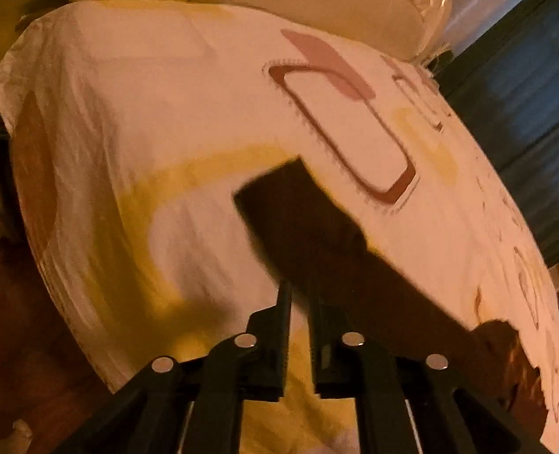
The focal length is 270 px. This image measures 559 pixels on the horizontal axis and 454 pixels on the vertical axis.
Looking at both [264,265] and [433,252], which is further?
[433,252]

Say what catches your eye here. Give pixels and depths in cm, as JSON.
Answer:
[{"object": "dark brown garment", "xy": [296, 214], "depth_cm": 19.9}]

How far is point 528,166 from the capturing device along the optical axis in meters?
1.841

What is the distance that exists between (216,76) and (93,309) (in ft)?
0.723

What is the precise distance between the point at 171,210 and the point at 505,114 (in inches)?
121.00

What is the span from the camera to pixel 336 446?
0.127 m

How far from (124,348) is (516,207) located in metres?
1.723

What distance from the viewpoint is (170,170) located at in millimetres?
159

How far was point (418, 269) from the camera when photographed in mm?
256

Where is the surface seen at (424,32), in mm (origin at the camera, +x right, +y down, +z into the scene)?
(685, -946, 912)

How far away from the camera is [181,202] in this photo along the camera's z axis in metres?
0.155

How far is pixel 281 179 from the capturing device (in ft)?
0.683

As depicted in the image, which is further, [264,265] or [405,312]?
[405,312]

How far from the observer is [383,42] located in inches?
29.70

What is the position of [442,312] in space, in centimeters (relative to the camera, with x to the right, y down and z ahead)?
(17.7, 9.5, 24.6)

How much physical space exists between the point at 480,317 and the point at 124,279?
1.379ft

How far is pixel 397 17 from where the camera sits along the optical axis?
26.65 inches

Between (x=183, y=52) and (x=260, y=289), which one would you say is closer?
(x=260, y=289)
